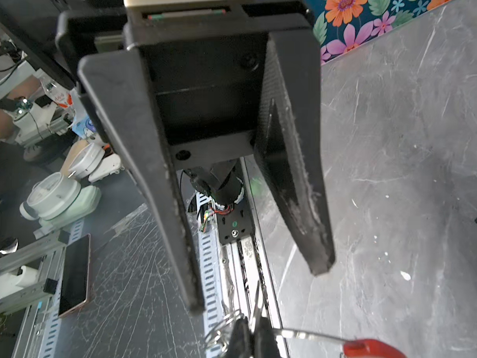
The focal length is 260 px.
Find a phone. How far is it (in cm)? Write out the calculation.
Position in the image: (74, 283)
Endpoints: (73, 311), (79, 238)
Apparent size = √((79 - 73)² + (311 - 238)²) = 73 px
Real size ≈ 16.0 cm
Depth = focal length × real size / apparent size = 260 × 16.0 / 73 = 57.0 cm
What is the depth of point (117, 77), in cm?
8.2
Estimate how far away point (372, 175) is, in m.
0.460
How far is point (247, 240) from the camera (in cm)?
48.8
